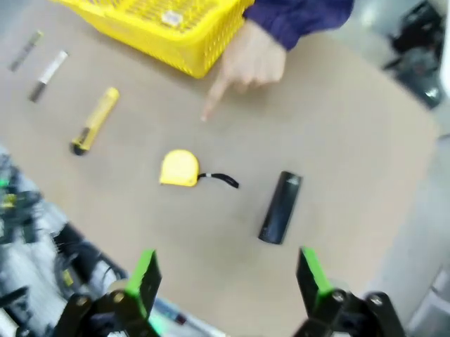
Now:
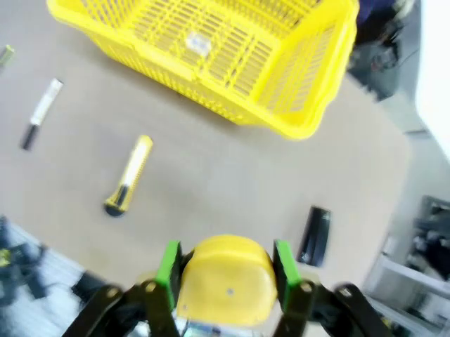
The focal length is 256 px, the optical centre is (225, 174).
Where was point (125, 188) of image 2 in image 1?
[88, 129]
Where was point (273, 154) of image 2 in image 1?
[232, 109]
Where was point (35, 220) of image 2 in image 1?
[26, 155]
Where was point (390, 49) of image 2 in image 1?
[432, 52]
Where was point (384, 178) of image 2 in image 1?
[392, 157]
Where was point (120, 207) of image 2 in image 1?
[82, 146]
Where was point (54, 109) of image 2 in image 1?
[58, 71]
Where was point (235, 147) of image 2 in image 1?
[191, 99]
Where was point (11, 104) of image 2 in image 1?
[32, 68]
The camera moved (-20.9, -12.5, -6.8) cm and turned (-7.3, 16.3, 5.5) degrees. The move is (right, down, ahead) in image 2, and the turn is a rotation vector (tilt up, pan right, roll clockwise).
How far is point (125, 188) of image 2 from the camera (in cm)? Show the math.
Match in image 1: (88, 129)
Lens distortion: too large to triangulate
Depth by eye: about 39.6 cm
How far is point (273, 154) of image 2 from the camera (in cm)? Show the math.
Match in image 1: (232, 109)
Lens distortion: small
Corrected for the turn = (232, 109) rotated by (7.3, -16.3, -5.5) degrees = (148, 73)
Shift in x = 148 - 273 = -125 px
Pixels from centre = 148 - 225 = -77 px
Depth = (focal length * move right - pixels from centre * move ahead) / shift = (256 * (-20.9) - (-77) * (-6.8)) / (-125) = (-5350.4 - 523.6) / (-125) = -5874 / (-125) = 47.0 cm
